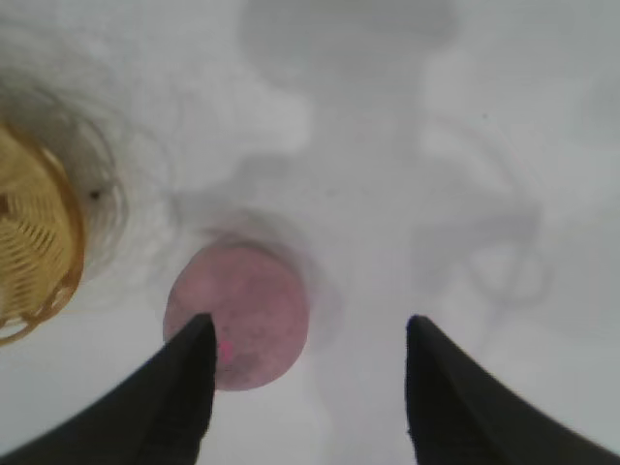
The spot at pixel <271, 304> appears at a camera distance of 8.2in.
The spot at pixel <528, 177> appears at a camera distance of 8.1in.
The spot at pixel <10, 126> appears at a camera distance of 7.6in.
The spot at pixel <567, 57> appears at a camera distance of 7.6in.
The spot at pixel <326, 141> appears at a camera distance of 8.2in.
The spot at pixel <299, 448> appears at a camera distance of 9.9in.
